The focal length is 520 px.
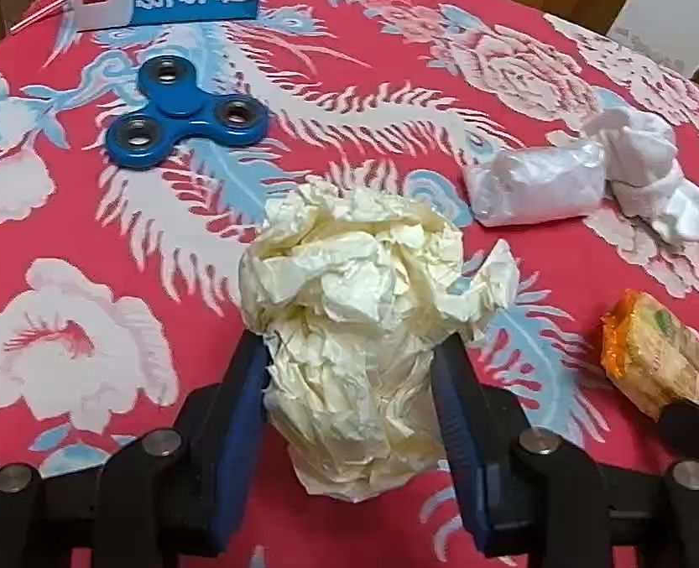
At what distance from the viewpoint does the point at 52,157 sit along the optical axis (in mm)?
186

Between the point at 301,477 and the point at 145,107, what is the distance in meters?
0.17

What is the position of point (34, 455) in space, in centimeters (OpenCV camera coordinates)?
(-9.6, 5.6, 13.2)

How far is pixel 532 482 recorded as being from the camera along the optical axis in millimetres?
74

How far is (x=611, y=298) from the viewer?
0.722ft

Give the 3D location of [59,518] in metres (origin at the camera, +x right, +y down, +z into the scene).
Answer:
(-0.045, 0.039, 0.067)

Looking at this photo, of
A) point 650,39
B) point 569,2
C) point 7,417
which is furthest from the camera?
point 569,2

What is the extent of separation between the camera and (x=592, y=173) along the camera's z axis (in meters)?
0.22

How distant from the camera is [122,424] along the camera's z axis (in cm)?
14.6

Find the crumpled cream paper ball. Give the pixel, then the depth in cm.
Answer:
(364, 321), 10.4 cm

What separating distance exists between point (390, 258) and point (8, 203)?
0.515 ft

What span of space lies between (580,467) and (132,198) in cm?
17.7

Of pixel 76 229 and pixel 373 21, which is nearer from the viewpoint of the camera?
pixel 76 229

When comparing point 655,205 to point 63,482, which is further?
point 655,205

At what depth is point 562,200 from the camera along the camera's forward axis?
0.700 feet

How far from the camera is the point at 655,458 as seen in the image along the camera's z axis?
0.18m

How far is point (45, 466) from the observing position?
13.1 centimetres
